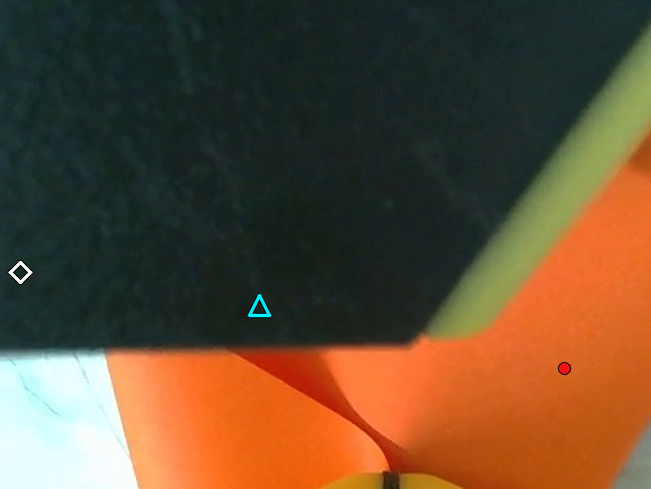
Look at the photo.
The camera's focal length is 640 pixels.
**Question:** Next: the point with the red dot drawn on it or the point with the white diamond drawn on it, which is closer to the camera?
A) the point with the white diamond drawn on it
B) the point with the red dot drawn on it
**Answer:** A

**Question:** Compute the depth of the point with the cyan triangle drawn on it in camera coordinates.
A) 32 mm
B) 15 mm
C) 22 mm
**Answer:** A

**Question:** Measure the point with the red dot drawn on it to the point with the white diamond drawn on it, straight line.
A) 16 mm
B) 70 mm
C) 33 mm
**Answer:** B

